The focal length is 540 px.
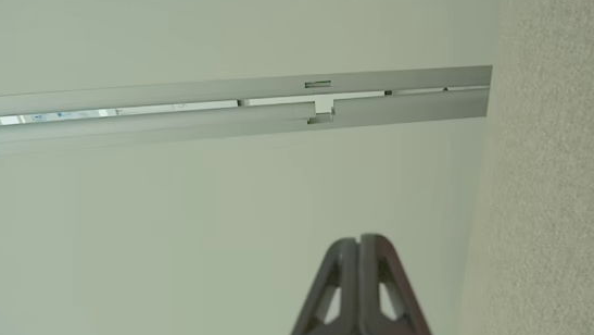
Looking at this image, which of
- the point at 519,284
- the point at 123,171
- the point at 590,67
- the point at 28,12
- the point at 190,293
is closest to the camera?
the point at 590,67

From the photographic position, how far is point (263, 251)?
0.87 m

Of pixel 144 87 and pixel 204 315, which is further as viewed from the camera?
pixel 204 315

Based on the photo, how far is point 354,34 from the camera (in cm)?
69.8

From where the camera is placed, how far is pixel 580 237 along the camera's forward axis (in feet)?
0.83

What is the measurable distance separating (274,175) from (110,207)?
0.25 meters

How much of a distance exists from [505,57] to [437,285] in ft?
2.04

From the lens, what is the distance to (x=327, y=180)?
79.9 centimetres

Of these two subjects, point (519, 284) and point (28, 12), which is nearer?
point (519, 284)

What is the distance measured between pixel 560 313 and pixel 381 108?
1.627 feet

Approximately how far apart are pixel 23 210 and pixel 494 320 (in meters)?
0.70

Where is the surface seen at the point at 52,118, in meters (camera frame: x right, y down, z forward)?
(-0.321, -0.064, 0.742)

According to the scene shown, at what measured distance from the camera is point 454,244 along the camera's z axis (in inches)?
34.00

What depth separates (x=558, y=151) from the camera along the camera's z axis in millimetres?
278

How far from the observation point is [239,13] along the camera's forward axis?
68.5 centimetres

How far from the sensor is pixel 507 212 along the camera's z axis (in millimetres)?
359

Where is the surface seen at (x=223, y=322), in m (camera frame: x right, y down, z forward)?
(-0.129, 0.275, 0.946)

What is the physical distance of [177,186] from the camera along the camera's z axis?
2.613 ft

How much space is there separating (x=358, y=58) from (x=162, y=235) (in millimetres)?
402

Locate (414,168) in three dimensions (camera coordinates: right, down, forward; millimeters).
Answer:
(175, 2, 788)

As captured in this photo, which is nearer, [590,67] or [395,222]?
[590,67]

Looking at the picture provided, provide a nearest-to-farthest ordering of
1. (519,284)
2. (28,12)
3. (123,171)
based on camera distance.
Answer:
(519,284), (28,12), (123,171)

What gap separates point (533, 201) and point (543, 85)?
0.07 metres
